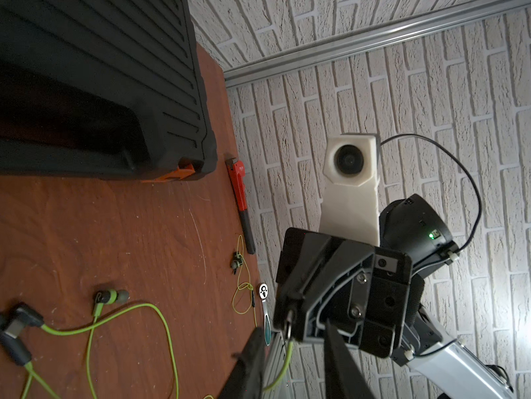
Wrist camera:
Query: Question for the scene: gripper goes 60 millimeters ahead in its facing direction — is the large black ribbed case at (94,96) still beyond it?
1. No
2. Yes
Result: 2
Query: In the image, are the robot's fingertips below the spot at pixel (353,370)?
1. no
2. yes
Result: 1
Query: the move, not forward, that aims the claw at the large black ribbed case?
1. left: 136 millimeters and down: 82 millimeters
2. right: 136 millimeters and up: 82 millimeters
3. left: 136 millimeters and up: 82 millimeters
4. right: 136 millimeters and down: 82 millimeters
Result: 3
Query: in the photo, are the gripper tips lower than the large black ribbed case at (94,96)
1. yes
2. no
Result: 1
